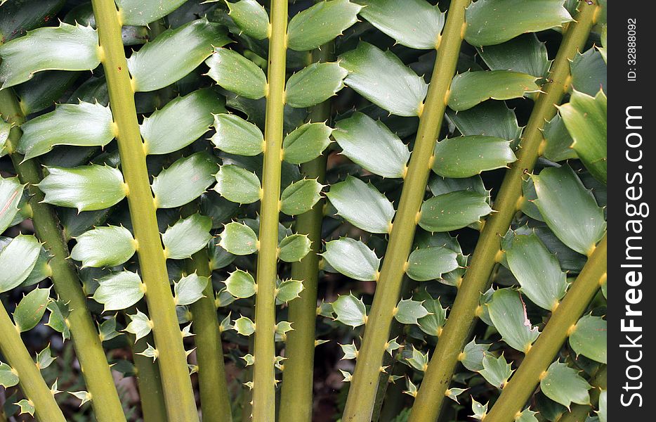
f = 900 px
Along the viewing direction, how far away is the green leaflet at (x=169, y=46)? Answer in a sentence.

The green leaflet at (x=169, y=46) sits 704 millimeters from the camera.

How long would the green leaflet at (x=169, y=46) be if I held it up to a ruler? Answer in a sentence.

In the real world, the longest dimension of the green leaflet at (x=169, y=46) is about 80 millimeters.

